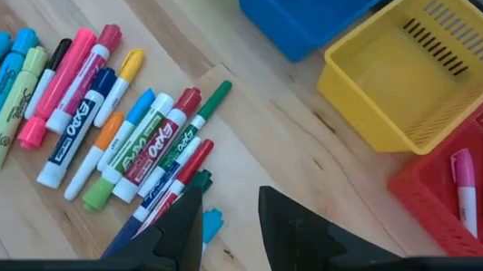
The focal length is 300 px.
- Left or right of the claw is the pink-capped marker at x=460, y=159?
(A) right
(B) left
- A
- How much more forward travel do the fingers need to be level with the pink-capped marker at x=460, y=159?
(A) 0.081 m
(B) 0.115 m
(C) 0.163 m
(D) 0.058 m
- C
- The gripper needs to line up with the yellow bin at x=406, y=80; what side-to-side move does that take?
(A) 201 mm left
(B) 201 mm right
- B
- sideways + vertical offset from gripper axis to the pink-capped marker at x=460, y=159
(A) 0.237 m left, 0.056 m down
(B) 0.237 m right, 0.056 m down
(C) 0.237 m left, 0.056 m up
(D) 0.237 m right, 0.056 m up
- B
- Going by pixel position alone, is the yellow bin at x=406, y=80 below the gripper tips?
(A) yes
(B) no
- B
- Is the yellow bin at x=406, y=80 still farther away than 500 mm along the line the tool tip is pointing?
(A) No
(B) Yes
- A
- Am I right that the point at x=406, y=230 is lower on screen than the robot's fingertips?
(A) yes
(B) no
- A
